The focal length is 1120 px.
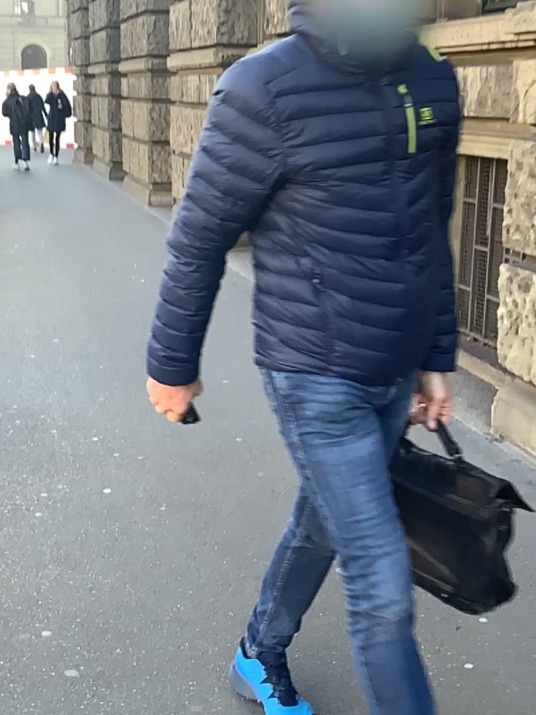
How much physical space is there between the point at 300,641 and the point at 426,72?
1.56 m

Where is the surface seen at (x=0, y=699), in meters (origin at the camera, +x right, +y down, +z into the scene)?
(-0.64, 0.82, 2.67)

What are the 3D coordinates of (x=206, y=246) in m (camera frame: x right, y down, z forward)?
(-0.12, -0.21, 2.12)

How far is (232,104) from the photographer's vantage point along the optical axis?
1.99 metres

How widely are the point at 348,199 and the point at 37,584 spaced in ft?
5.81

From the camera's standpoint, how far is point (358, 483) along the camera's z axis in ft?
6.97

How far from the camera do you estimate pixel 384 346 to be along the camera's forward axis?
85.9 inches

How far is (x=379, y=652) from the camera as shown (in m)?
2.14

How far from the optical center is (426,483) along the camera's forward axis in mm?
2438

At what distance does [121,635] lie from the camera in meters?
3.00

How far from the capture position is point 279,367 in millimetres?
2111

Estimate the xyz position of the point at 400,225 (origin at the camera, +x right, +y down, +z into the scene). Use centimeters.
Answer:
(25, -25, 215)

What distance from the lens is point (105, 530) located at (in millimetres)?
3687

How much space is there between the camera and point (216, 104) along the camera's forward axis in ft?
6.66
